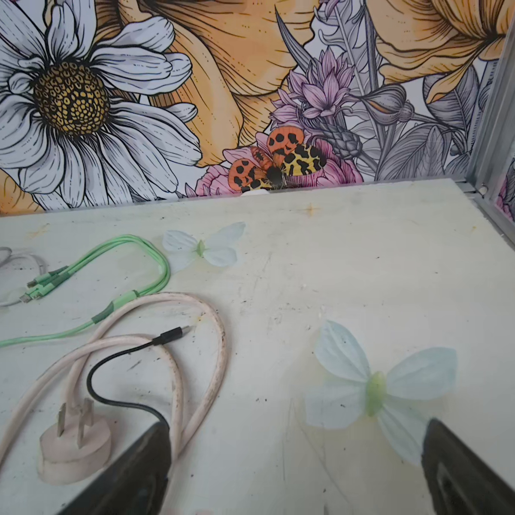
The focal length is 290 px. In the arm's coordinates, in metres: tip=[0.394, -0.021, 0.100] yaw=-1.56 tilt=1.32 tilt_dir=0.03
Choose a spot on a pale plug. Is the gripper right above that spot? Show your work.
Pale plug: pixel (73, 446)
Going straight down, the gripper lands at: (309, 511)
Error right in the image ≈ -0.138 m
Error up in the image ≈ 0.028 m
Image right, in the arm's axes = (cos(yaw), sin(yaw)) = (cos(-1.56), sin(-1.56)) = (0.011, -1.000)
Image up, in the arm's axes = (-sin(yaw), cos(yaw)) = (1.000, 0.011)
Move = error right × image right + error up × image up = -0.138 × (0.011, -1.000) + 0.028 × (1.000, 0.011) = (0.026, 0.138) m
Target = tip + move = (0.394, -0.021) + (0.026, 0.138) = (0.420, 0.117) m
Length of the move = √(0.026² + 0.138²) = 0.140 m
Lined up (within 0.02 m)? 0.140 ≥ 0.02, so no
